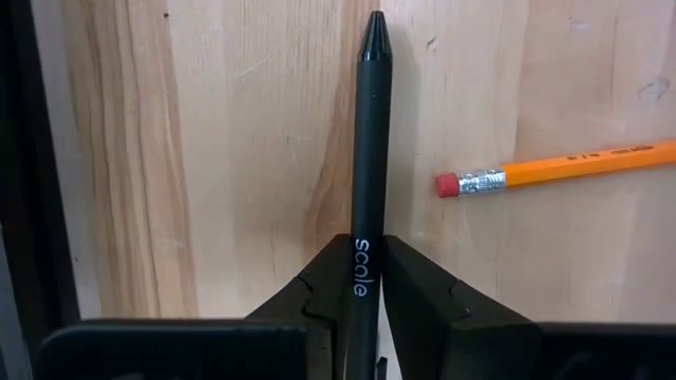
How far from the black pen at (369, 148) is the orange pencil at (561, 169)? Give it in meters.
0.059 m
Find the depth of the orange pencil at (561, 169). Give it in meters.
0.101 m
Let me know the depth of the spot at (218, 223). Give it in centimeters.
10.5 cm
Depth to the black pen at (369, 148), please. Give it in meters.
0.094 m
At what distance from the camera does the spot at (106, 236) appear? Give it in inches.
4.1 in
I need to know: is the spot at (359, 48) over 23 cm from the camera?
no
